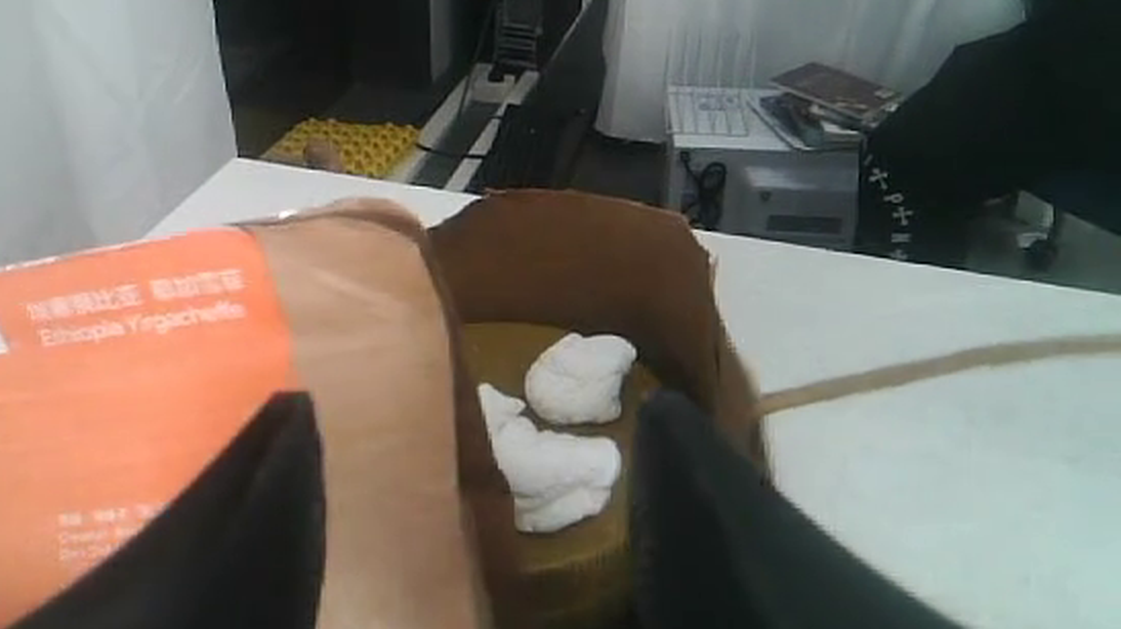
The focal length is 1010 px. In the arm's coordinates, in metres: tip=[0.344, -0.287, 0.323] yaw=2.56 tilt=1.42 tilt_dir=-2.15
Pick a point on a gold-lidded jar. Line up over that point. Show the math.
Gold-lidded jar: pixel (597, 560)
Where the gripper would land: below the image
Error right in the image: about 0.022 m
Error up in the image: about 0.058 m
Image right, in the arm's axes = (cos(yaw), sin(yaw)) = (cos(2.56), sin(2.56)) = (-0.836, 0.549)
Image up, in the arm's axes = (-sin(yaw), cos(yaw)) = (-0.549, -0.836)
Move = error right * image right + error up * image up = 0.022 * (-0.836, 0.549) + 0.058 * (-0.549, -0.836) = (-0.050, -0.036) m
Goal = tip + move = (0.344, -0.287) + (-0.050, -0.036) = (0.294, -0.323) m
Length of the move = sqrt((-0.050)^2 + (-0.036)^2) = 0.062 m
Lined up before the move (within 0.02 m)? 0.062 >= 0.02, so no
